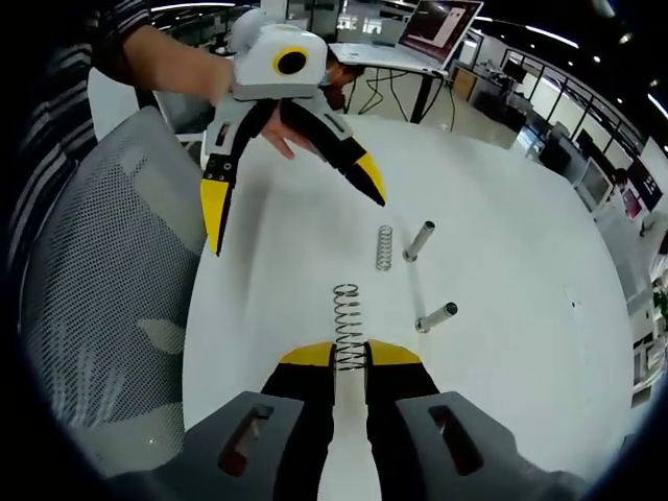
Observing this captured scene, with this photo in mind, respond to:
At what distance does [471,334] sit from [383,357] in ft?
0.558

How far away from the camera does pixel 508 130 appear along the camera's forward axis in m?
3.133

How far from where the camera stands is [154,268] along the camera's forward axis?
169mm

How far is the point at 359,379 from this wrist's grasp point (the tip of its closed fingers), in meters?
0.071

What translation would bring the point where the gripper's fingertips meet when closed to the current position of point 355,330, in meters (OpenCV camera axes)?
(0.008, 0.016, 0.071)

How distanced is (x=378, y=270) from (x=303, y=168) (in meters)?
0.195

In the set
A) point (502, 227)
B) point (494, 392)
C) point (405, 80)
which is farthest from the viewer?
point (405, 80)

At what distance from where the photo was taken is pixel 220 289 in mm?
202

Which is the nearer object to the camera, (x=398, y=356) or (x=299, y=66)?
(x=398, y=356)

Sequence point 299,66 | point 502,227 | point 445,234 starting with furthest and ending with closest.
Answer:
point 502,227
point 445,234
point 299,66

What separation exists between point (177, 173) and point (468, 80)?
5167 millimetres

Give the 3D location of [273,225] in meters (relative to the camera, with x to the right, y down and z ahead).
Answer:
(-0.082, -0.026, 0.254)

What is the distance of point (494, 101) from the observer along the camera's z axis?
2.967 m

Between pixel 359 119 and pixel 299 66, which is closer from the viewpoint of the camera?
pixel 299 66

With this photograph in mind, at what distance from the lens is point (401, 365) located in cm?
8.0

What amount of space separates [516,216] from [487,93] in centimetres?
477.7

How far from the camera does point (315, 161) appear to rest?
1.091 ft

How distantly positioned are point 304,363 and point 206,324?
15.4 centimetres

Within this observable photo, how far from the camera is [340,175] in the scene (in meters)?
0.317

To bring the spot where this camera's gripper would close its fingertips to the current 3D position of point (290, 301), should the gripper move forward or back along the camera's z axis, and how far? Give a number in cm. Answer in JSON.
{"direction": "forward", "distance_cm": 8.0}

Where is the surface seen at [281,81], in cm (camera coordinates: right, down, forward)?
(-4.8, -13.0, 13.3)

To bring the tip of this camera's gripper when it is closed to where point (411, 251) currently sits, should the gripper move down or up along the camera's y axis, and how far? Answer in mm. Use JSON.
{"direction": "up", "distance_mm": 58}

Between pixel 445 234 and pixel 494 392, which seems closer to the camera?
pixel 494 392

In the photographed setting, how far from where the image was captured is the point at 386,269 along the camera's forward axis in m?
0.236

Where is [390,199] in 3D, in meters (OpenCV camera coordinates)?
(0.067, -0.066, 0.300)

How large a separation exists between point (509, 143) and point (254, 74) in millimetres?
4239

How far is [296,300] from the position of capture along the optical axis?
20.7 cm
